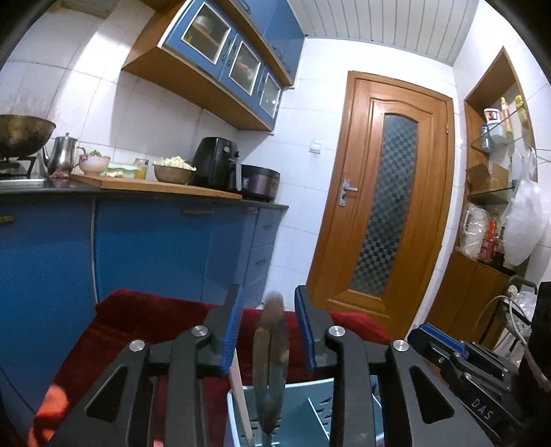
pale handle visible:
yes
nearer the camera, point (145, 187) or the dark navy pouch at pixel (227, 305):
not found
